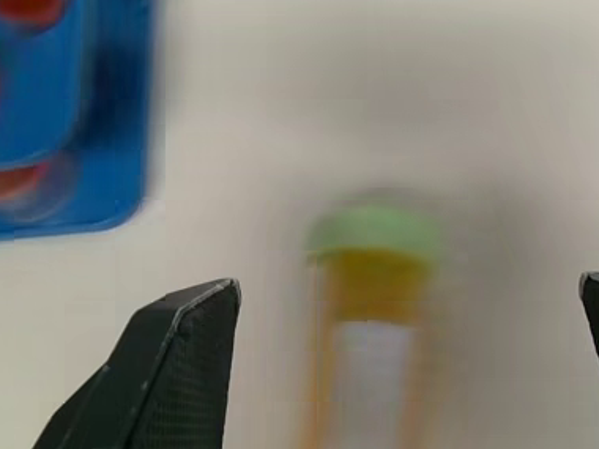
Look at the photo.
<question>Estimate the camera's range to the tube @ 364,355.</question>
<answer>approx. 0.158 m</answer>
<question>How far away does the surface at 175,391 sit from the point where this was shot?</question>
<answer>approx. 0.073 m</answer>
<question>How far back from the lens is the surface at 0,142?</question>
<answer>approx. 0.159 m</answer>
